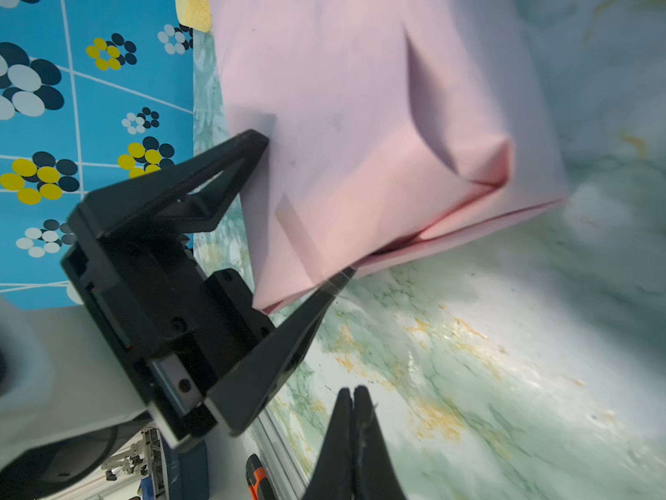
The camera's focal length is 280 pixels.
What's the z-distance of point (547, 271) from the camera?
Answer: Approx. 10.9 centimetres.
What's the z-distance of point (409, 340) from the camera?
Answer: Approx. 16.9 centimetres.
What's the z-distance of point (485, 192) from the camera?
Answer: Approx. 5.9 centimetres.
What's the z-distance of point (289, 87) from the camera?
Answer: Approx. 11.5 centimetres.
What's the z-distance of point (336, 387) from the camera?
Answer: Approx. 23.6 centimetres.
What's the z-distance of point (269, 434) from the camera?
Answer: Approx. 36.9 centimetres.
